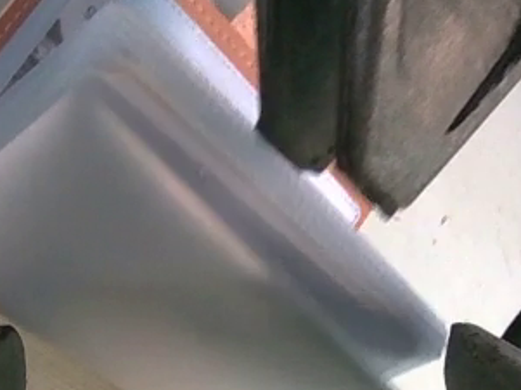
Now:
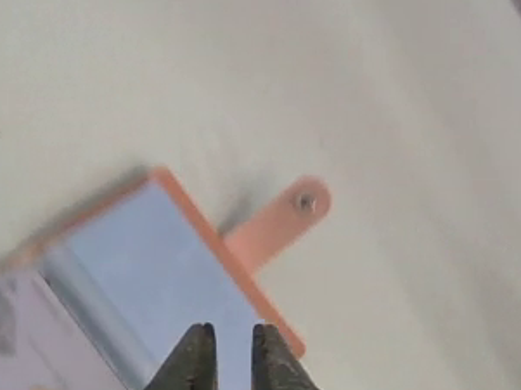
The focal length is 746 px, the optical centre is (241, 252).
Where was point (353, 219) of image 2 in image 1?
out of view
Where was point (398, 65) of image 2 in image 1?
out of view
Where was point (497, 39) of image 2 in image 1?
out of view
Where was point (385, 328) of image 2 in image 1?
out of view
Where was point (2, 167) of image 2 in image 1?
out of view
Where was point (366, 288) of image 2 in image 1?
out of view
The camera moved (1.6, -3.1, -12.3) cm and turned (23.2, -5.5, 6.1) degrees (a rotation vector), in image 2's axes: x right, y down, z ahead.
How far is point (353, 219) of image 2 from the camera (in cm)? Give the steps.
In image 1: out of view, so can't triangulate
Depth by eye ≈ 40.1 cm
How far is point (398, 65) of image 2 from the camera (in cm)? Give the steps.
In image 1: out of view, so can't triangulate
Depth by eye ≈ 48.1 cm
